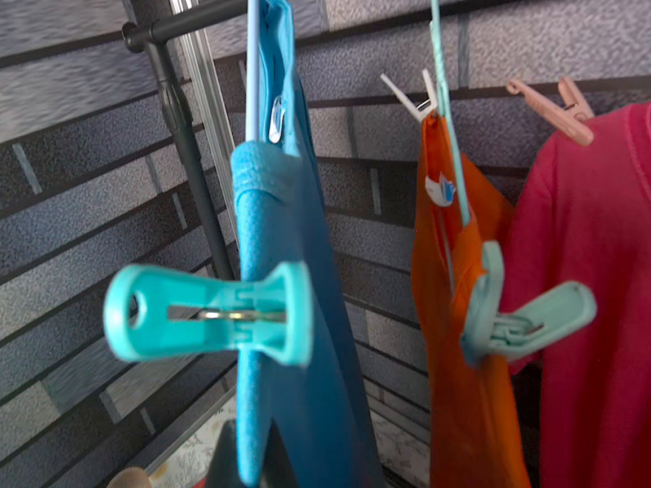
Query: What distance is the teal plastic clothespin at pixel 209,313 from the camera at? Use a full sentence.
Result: The camera sees the teal plastic clothespin at pixel 209,313 at a depth of 7.0 cm.
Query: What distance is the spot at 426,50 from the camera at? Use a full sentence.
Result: The camera sees the spot at 426,50 at a depth of 46.9 cm.
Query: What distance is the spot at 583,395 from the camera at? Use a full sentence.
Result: The camera sees the spot at 583,395 at a depth of 42.9 cm.
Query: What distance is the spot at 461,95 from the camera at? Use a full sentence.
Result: The camera sees the spot at 461,95 at a depth of 47.2 cm.
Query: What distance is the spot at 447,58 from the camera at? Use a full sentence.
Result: The camera sees the spot at 447,58 at a depth of 46.1 cm.
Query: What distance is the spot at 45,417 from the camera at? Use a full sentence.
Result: The camera sees the spot at 45,417 at a depth of 57.0 cm.
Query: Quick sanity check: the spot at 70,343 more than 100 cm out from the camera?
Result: No
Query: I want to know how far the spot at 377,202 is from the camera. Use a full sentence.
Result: From the viewpoint of this photo, the spot at 377,202 is 60.6 cm away.
